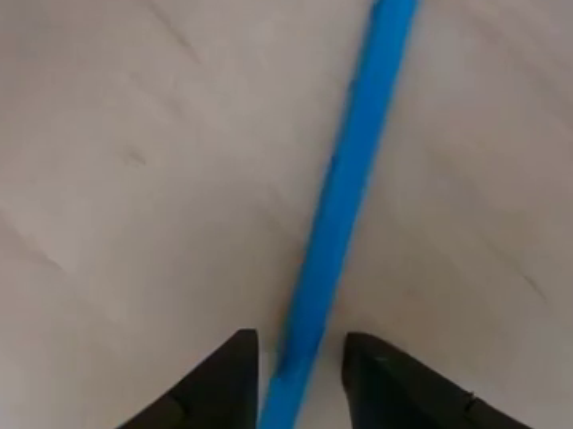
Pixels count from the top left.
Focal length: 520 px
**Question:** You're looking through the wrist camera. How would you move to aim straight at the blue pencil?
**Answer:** right by 0.5 inches, up by 2.7 inches

